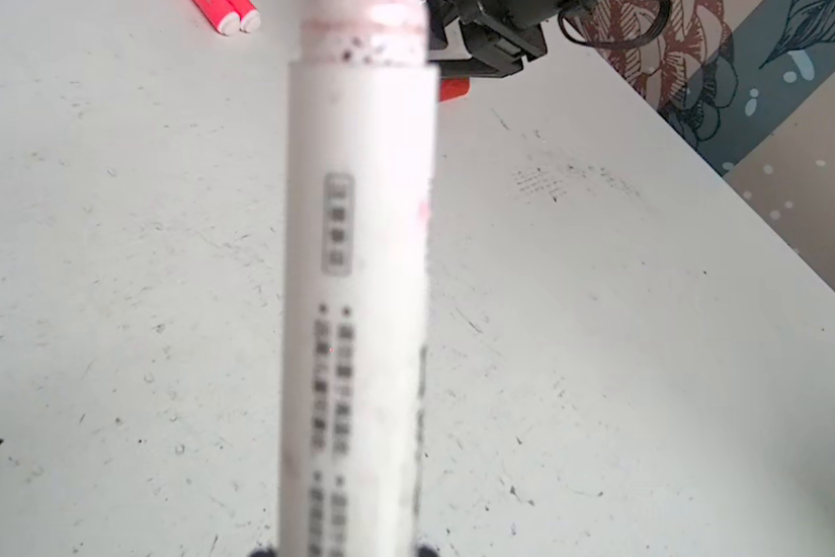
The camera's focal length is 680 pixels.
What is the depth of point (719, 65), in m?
0.66
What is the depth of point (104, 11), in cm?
39.3
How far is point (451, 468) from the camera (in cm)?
30.6
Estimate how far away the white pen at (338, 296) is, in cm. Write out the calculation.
Physical size ≈ 1.4 cm
Edge pixels: (284, 294), (426, 300)
Apparent size = √((426 − 284)² + (300 − 294)²) = 142 px
Distance = focal length × physical size / apparent size = 680 × 1.4 / 142 = 6.7 cm
